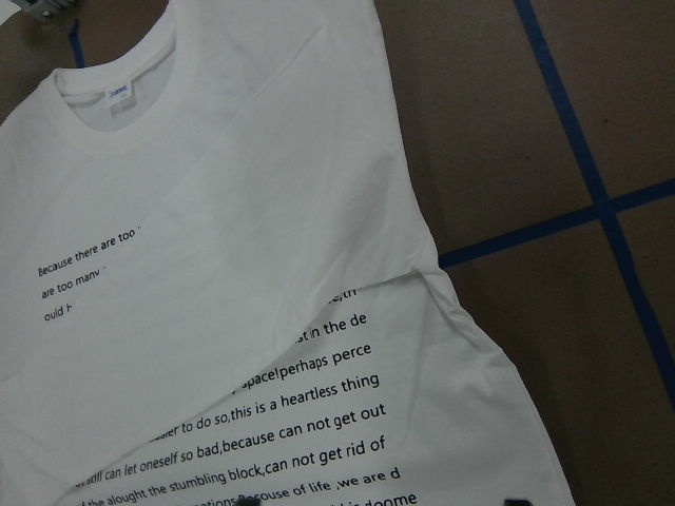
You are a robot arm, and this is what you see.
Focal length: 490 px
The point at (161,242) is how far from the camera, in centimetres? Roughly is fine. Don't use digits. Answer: Forty-four centimetres.
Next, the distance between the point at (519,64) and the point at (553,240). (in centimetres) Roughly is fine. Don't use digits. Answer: Thirteen centimetres.
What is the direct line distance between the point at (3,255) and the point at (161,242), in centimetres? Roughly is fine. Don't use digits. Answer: Twenty centimetres.
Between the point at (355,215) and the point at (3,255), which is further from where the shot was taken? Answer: The point at (3,255).
